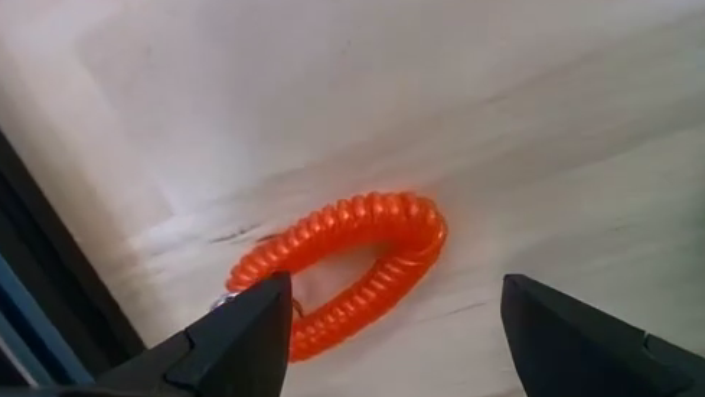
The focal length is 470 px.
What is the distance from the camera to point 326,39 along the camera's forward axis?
0.100 metres

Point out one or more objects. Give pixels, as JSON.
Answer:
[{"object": "orange coiled band", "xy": [343, 267]}]

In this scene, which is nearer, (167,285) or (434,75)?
(434,75)

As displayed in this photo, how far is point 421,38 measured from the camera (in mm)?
96

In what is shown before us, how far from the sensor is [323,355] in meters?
0.131

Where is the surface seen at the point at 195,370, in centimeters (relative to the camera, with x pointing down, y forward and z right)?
(2.4, 6.3, -2.2)

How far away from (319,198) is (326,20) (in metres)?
0.040

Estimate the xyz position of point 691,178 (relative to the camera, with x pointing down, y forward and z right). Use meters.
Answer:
(-0.004, 0.096, 0.070)

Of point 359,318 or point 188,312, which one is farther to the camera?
point 188,312

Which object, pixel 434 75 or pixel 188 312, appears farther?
pixel 188 312

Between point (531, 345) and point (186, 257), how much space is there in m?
0.090

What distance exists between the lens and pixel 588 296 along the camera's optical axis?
11.0 cm

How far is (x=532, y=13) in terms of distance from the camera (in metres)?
0.091

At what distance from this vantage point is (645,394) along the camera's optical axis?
0.060 m

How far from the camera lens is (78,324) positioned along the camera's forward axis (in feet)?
0.411

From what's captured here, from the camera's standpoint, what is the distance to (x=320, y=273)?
119mm

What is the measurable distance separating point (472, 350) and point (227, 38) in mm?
97

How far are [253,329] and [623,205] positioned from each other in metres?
0.081
